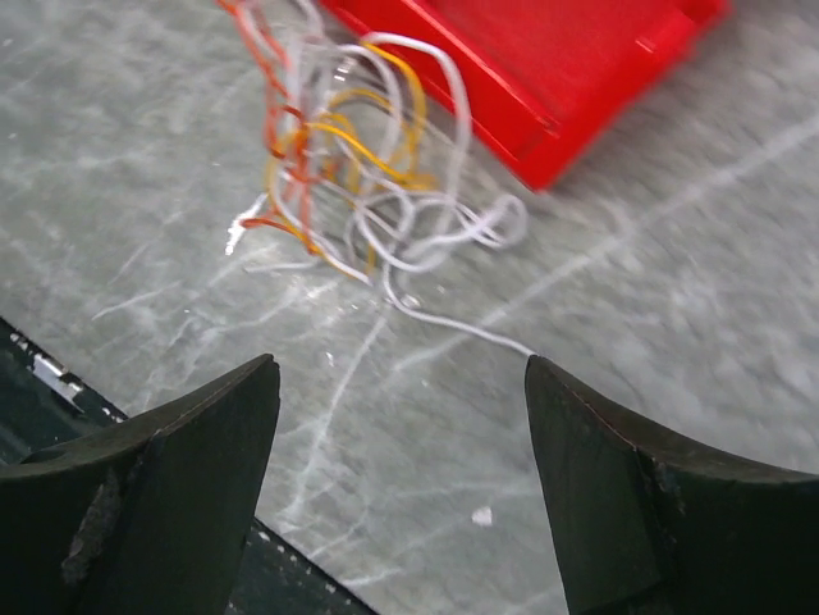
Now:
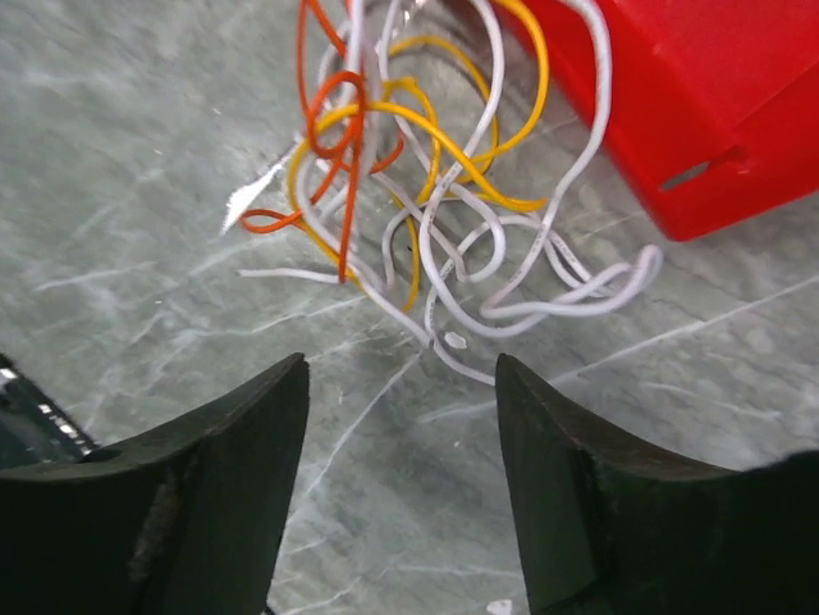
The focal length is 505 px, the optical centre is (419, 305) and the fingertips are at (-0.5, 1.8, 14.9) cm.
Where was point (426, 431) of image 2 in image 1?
[400, 376]
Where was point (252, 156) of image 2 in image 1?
[245, 191]
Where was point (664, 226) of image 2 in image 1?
[527, 183]
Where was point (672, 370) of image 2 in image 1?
[573, 297]
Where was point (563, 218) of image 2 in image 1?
[470, 196]
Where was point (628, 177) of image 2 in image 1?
[498, 157]
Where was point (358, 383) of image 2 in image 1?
[344, 347]
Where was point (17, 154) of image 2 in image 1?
[75, 218]
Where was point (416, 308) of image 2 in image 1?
[375, 278]
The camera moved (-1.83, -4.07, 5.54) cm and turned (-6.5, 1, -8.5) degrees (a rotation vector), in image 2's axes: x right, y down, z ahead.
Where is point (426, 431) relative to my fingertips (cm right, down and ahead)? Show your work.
Match in image 1: (400, 376)
Lens distortion: small
Without the rotation = (400, 376) rotated by (6.5, -1, 8.5) degrees = (385, 314)
Parallax in y = 314 - 431 = -117 px
Pixels from centre = 314 - 305 = 9 px
Depth = (focal length * move down - pixels from centre * move ahead) / parallax = (505 * (-4.07) - 9 * 5.54) / (-117) = (-2055.35 - 49.86) / (-117) = -2105.21 / (-117) = 18.0 cm
Right of the camera = (x - centre x) * depth / focal length = (426 - 419) * 18.0 / 505 = 0.2 cm
Down from the camera = (y - centre y) * depth / focal length = (431 - 305) * 18.0 / 505 = 4.5 cm
From the fingertips = (right, down, depth) - fingertips = (0.2, 4.5, 18.0) - (-0.5, 1.8, 14.9) = (0.7, 2.7, 3.1) cm
Between the fingers? no
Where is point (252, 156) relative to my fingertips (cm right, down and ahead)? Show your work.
Match in image 1: (245, 191)
Lens distortion: small
Without the rotation = (245, 191) rotated by (6.5, -1, 8.5) degrees = (253, 102)
Parallax in y = 102 - 156 = -54 px
Pixels from centre = 102 - 305 = -203 px
Depth = (focal length * move down - pixels from centre * move ahead) / parallax = (505 * (-4.07) - (-203) * 5.54) / (-54) = (-2055.35 - (-1124.62)) / (-54) = -930.73 / (-54) = 17.2 cm
Right of the camera = (x - centre x) * depth / focal length = (252 - 419) * 17.2 / 505 = -5.7 cm
Down from the camera = (y - centre y) * depth / focal length = (156 - 305) * 17.2 / 505 = -5.1 cm
From the fingertips = (right, down, depth) - fingertips = (-5.7, -5.1, 17.2) - (-0.5, 1.8, 14.9) = (-5.2, -6.9, 2.3) cm
Between the fingers? no
